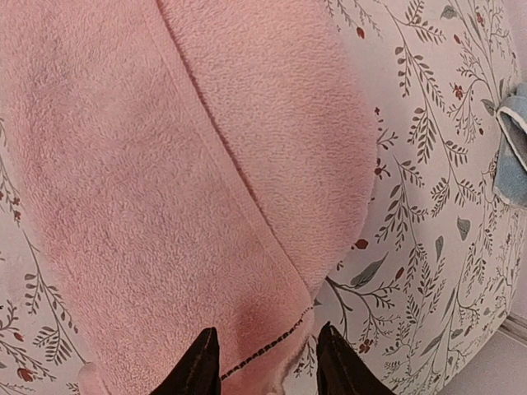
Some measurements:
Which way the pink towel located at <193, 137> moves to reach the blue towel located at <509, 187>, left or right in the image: right.
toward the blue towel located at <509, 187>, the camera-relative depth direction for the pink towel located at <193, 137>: farther
